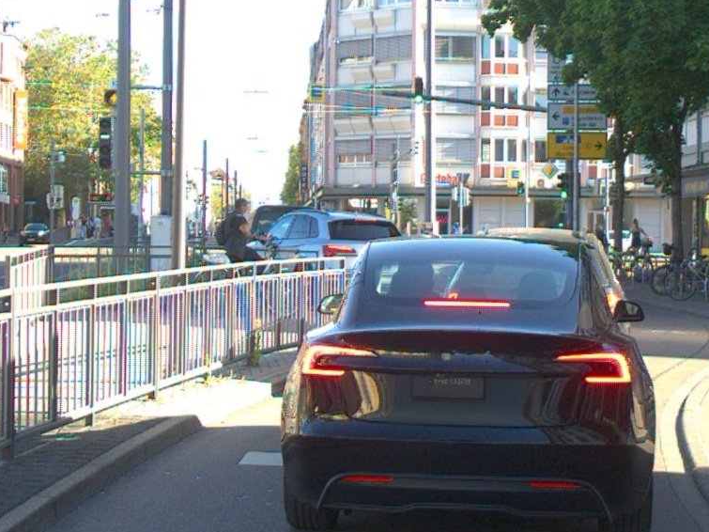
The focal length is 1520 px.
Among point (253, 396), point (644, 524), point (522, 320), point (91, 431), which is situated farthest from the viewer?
point (253, 396)

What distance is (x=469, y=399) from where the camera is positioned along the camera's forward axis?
22.5 feet

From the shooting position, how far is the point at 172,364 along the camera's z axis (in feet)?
39.4

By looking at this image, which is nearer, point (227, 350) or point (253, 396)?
point (253, 396)

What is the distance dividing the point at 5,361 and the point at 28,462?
60 centimetres

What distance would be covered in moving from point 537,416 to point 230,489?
8.12ft

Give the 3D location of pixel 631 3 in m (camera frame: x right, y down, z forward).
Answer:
(5.18, -4.69, 28.19)

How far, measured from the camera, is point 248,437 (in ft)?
35.5

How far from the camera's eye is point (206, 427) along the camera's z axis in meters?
11.2

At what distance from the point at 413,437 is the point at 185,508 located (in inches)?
74.9

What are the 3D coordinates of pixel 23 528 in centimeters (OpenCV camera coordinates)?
(-155, 117, 715)

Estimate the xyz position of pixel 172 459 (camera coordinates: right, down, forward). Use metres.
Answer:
(-1.17, 1.18, 9.78)

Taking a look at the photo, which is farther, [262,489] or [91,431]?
[91,431]

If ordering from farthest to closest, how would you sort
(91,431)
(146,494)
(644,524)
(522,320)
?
(91,431)
(146,494)
(644,524)
(522,320)

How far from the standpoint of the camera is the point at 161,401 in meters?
11.6

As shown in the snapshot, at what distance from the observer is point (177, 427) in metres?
10.6

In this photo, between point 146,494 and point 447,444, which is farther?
point 146,494

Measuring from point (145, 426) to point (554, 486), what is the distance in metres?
4.27

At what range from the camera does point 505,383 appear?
6.83 metres

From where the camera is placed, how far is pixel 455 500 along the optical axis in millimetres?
6865

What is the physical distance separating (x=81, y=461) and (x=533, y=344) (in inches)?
126

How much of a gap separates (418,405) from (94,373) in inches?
156

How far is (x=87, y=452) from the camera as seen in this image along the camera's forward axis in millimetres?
9338
